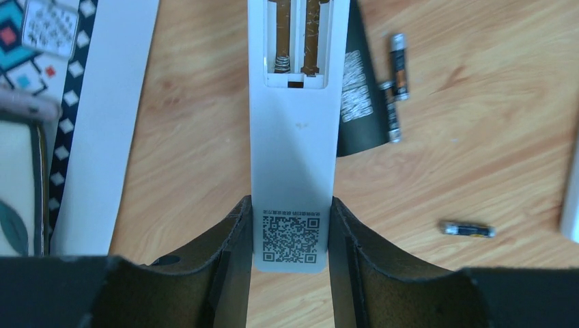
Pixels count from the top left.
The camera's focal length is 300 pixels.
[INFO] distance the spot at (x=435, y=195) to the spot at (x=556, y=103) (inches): 4
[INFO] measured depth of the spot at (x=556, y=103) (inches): 9
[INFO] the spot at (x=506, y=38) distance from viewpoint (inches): 8
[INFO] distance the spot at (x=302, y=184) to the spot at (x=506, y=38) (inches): 7
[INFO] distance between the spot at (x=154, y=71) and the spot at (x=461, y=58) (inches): 8
